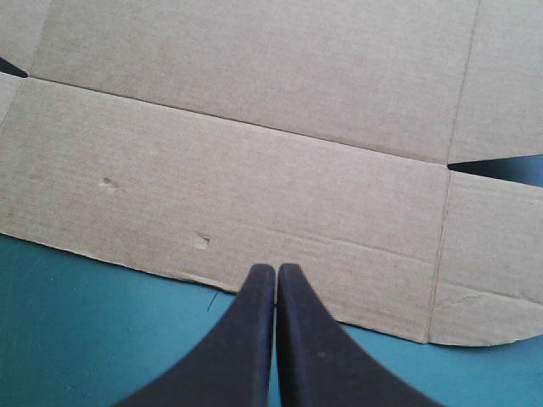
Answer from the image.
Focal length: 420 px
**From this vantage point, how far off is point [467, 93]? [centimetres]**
~27.7 cm

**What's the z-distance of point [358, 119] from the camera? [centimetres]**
~26.9 cm

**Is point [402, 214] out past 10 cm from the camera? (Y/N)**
Y

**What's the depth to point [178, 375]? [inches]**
~2.6 in

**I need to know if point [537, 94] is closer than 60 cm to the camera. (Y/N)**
Y

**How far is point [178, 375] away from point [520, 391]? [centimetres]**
~20.5 cm

